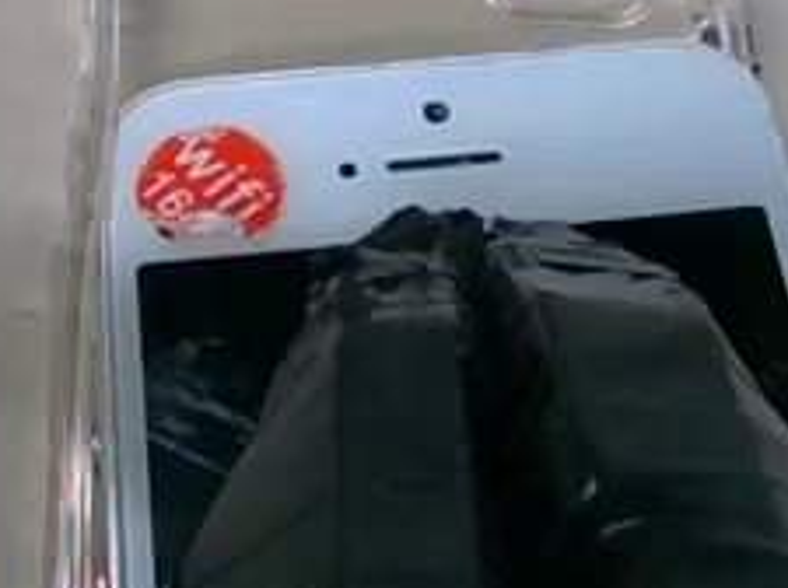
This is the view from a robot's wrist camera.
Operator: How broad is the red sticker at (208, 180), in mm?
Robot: 11 mm
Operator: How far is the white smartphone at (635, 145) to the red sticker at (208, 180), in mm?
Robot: 36 mm
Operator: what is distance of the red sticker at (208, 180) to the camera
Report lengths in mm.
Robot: 109 mm
